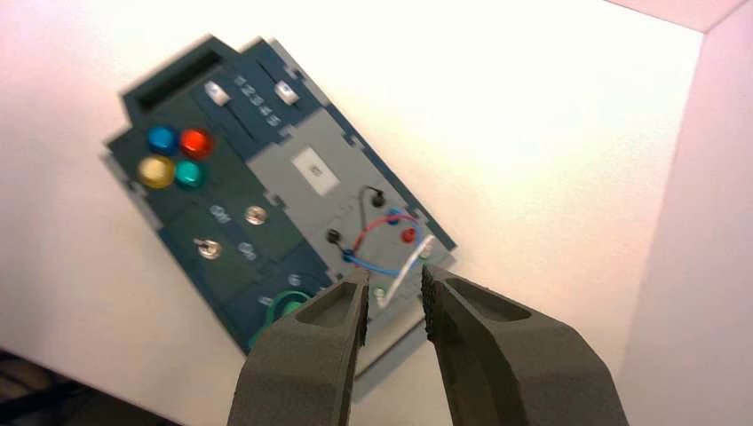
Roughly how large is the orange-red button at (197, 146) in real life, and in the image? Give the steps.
Real size: about 3.1 cm
Edges: (197, 129), (197, 159)
Size in pixels = 159 - 129 = 30 px
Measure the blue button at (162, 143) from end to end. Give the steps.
Real size: about 2.9 cm
Edges: (162, 126), (162, 154)
Size in pixels = 154 - 126 = 28 px
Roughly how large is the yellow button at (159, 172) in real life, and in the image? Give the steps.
Real size: about 3.3 cm
Edges: (138, 172), (173, 172)
Size in pixels = 173 - 138 = 35 px
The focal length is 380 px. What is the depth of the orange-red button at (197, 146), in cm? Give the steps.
Depth = focal length * real size / size in pixels = 380 * 3.1 / 30 = 39.3 cm
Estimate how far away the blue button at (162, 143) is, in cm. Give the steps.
Depth = focal length * real size / size in pixels = 380 * 2.9 / 28 = 39.4 cm
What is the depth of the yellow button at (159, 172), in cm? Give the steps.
Depth = focal length * real size / size in pixels = 380 * 3.3 / 35 = 35.8 cm
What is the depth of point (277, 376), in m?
0.069
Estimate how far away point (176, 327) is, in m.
0.432
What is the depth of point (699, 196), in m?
0.422
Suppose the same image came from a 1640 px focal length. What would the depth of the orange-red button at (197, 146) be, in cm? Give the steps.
Depth = focal length * real size / size in pixels = 1640 * 3.1 / 30 = 169.5 cm
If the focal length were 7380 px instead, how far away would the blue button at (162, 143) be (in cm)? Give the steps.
Depth = focal length * real size / size in pixels = 7380 * 2.9 / 28 = 764.4 cm
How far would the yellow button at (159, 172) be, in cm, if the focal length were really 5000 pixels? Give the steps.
Depth = focal length * real size / size in pixels = 5000 * 3.3 / 35 = 471.4 cm
